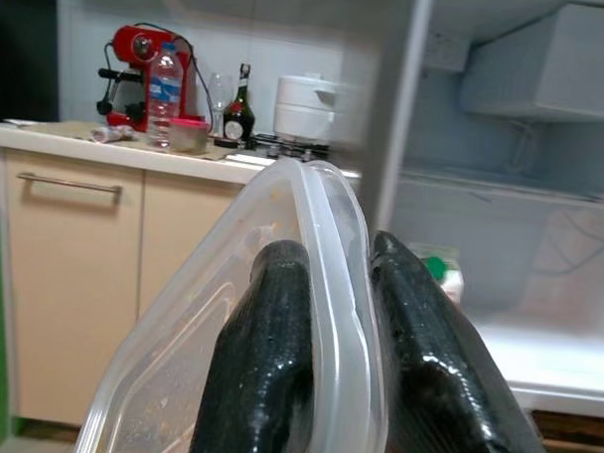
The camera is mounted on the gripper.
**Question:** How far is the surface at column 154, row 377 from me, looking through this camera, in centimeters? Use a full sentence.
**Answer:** The z-distance from the camera to the surface at column 154, row 377 is 19.0 cm.

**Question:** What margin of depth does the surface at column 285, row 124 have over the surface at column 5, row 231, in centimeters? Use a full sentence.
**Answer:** The depth gap between the surface at column 5, row 231 and the farther surface at column 285, row 124 is 23.0 cm.

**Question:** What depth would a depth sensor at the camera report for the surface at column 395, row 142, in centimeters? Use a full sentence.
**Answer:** Relative to the camera, the surface at column 395, row 142 sits at a depth of 37.5 cm.

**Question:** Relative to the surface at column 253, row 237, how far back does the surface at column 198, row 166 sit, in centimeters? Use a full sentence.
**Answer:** The surface at column 198, row 166 is more remote from the camera than the surface at column 253, row 237 by 68.8 cm.

